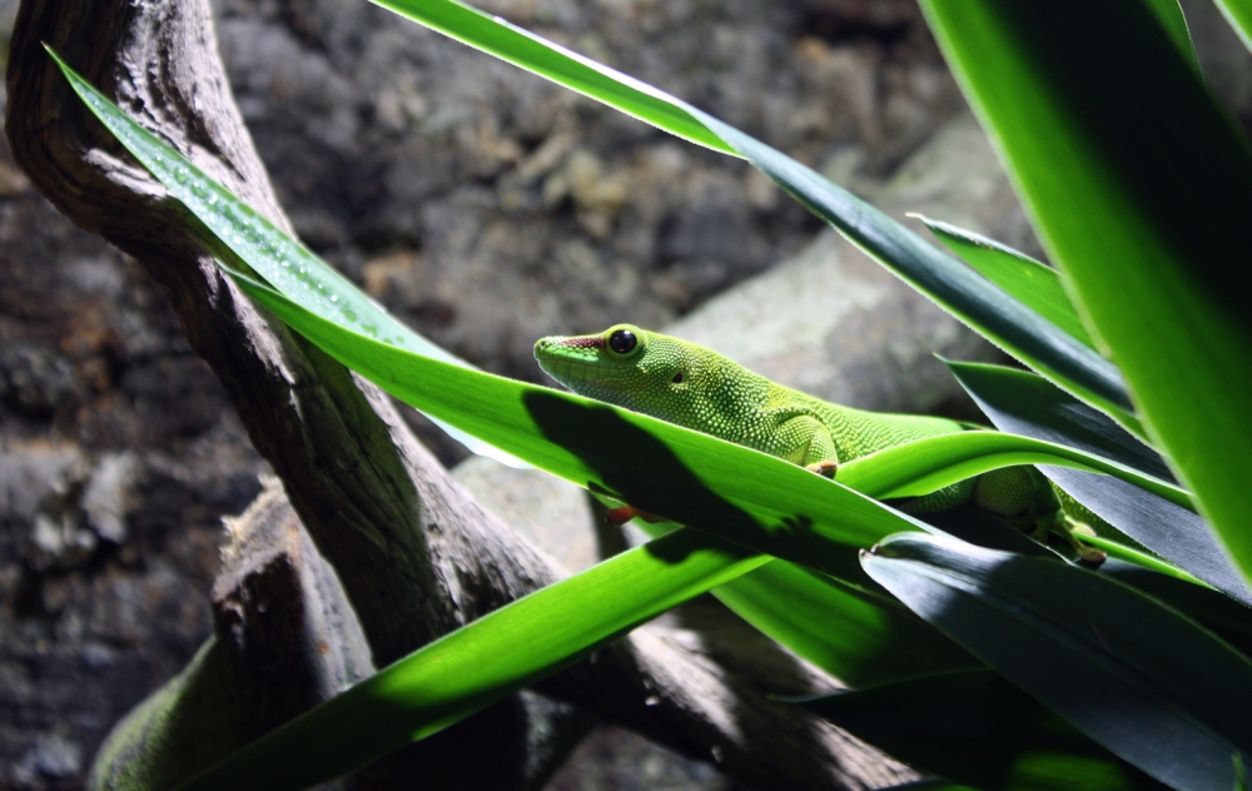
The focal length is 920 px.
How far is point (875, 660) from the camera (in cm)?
17.1
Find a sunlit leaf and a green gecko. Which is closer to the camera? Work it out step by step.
Sunlit leaf: pixel (266, 243), depth ≈ 15.1 cm
Green gecko: pixel (785, 419), depth ≈ 20.1 cm
Compare the depths: 15.1 < 20.1
Closer to the camera: sunlit leaf
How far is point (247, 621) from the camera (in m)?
0.19
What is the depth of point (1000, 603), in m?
0.12
